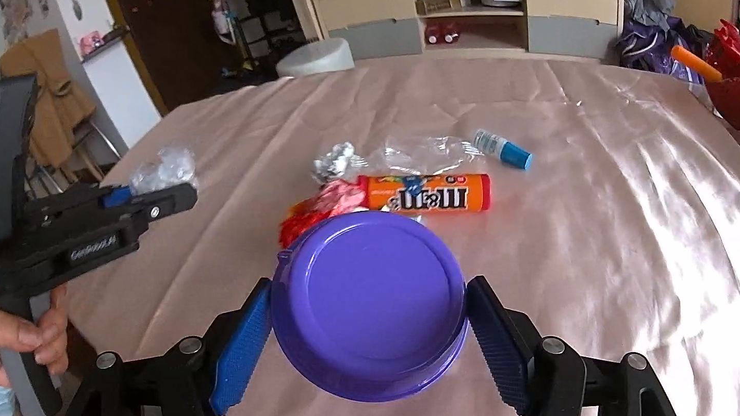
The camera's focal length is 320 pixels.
I'm wondering whether the orange candy tube @ (445, 193) is less wide than 5 cm. Return JSON.
=> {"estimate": true}
The blue cap @ (511, 153) is how far from the orange candy tube @ (445, 193)? Report lengths in centimeters. Return JSON.
=> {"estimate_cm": 8}
how long the orange candy tube @ (445, 193) in real life
Report lengths in centimeters. Return JSON.
=> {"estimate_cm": 9}
